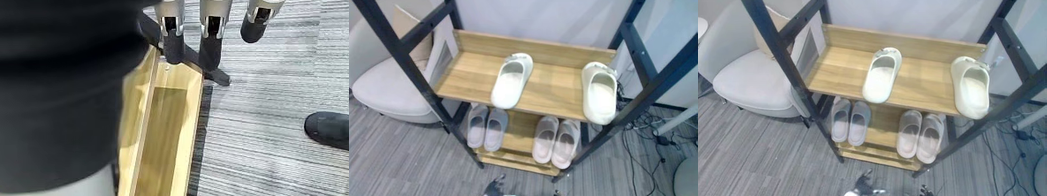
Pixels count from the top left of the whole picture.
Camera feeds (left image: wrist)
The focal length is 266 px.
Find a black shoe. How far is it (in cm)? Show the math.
Location: (340, 130)
Endpoints: (336, 148), (341, 114)
Size in pixels = √((341 - 336)² + (148 - 114)²) = 34 px
Physical size ≈ 6.4 cm
Depth = focal length · physical size / size in pixels = 266 · 6.4 / 34 = 50.1 cm
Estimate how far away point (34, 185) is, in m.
0.06
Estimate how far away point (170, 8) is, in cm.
12.0
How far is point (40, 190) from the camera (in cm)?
5.5
